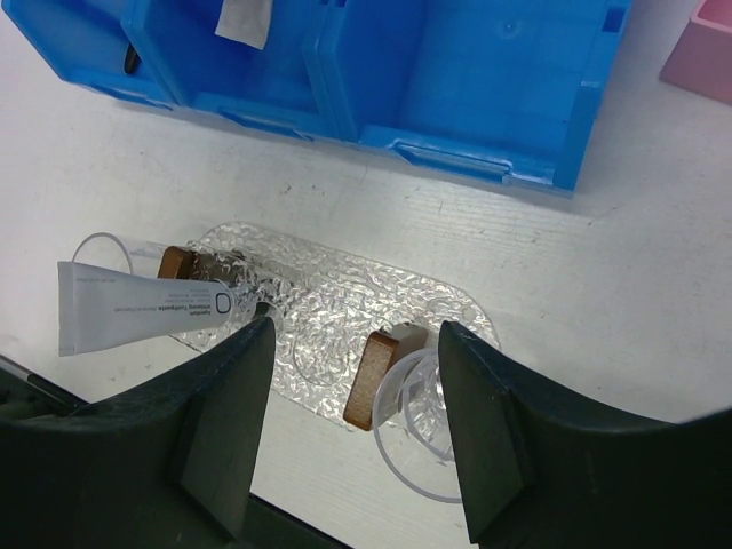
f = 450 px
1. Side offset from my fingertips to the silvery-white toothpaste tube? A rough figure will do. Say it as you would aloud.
left five inches
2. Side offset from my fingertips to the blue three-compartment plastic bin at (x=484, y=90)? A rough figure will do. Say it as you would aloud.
right four inches
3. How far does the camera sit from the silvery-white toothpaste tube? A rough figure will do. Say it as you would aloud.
ten inches
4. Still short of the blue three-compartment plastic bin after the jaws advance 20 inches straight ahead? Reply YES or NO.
NO
